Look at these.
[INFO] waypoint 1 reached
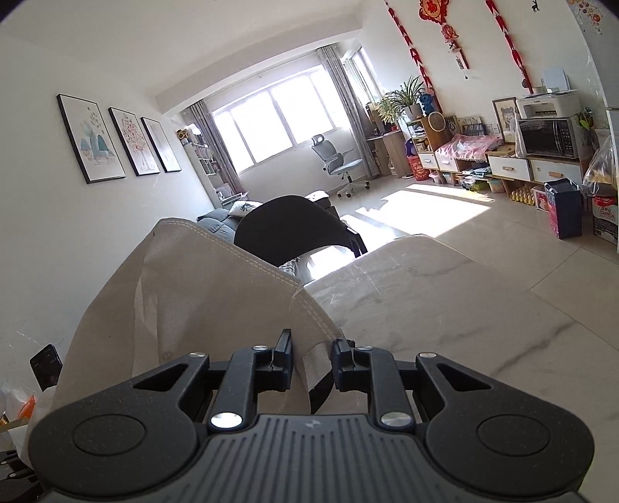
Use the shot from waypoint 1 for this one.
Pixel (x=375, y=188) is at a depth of 4.17 metres.
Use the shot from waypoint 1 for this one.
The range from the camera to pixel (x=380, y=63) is 3.24 metres.
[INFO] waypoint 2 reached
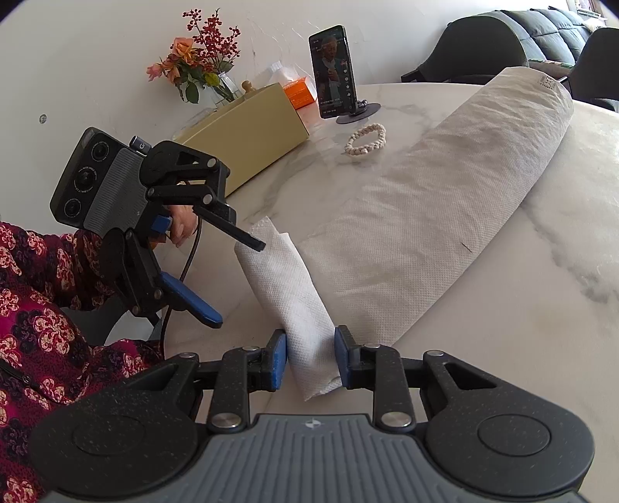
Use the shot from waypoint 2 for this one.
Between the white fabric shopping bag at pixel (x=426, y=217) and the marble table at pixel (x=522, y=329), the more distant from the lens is the white fabric shopping bag.
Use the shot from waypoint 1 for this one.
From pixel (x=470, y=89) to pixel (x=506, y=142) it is 0.61 metres.
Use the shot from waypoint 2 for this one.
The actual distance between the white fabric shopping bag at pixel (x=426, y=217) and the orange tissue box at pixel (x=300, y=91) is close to 0.65 metres.
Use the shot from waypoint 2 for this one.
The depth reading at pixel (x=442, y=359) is 0.08 metres.
